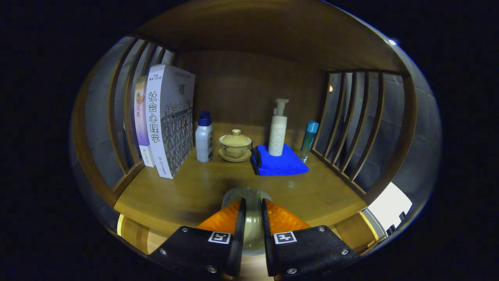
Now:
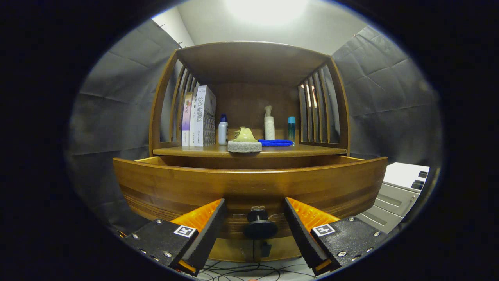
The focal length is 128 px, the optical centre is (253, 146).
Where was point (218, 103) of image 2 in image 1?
[198, 83]
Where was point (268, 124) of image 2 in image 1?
[277, 129]
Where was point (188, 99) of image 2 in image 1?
[139, 90]
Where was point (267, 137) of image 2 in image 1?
[272, 149]
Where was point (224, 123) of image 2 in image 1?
[205, 130]
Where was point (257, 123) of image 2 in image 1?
[259, 118]
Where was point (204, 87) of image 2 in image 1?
[161, 68]
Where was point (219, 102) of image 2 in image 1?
[201, 82]
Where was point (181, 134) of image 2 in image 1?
[138, 150]
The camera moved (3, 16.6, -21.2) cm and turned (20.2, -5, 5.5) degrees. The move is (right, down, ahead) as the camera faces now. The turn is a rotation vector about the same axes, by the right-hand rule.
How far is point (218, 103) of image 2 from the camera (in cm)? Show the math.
Same point in image 1: (198, 83)
Lens distortion: too large to triangulate
Depth ≈ 58.4 cm
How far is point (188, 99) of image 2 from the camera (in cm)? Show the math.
Same point in image 1: (139, 90)
Lens distortion: too large to triangulate
Depth ≈ 41.2 cm
